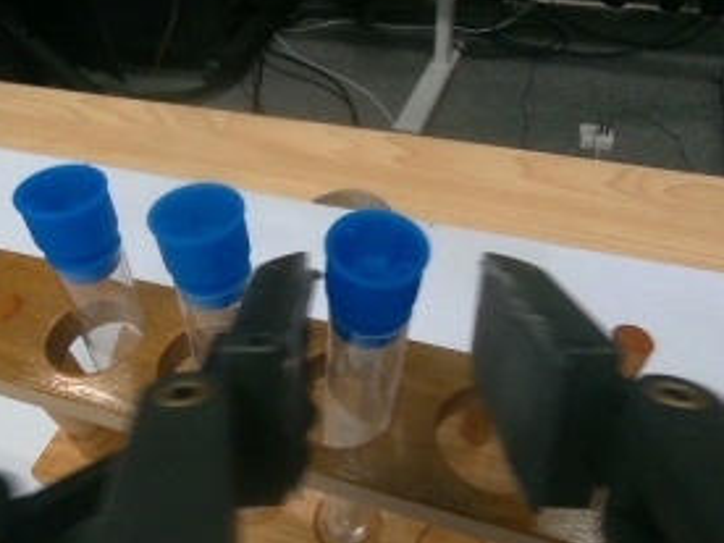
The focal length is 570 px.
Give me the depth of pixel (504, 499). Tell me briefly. Roughly 4.0 inches from the viewpoint.
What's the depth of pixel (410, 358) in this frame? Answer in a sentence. I'd estimate 4.7 inches.
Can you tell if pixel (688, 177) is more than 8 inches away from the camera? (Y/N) Y.
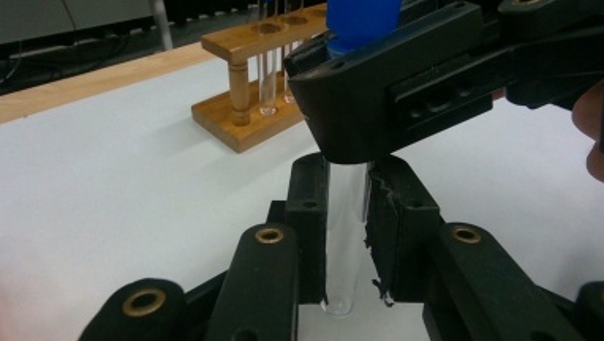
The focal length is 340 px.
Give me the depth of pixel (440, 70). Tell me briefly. Roughly 2.7 inches from the viewpoint.
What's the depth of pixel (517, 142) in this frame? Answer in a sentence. I'd estimate 12.1 inches.
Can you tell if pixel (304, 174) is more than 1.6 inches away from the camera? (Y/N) Y.
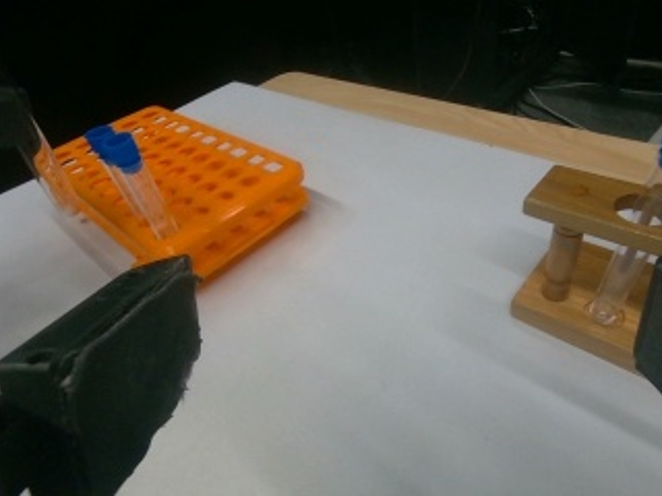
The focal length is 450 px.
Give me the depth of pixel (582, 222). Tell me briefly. Roughly 7.2 inches from the viewpoint.
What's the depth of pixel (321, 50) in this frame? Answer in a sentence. I'd estimate 62.0 inches.
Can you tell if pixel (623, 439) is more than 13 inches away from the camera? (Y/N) N.
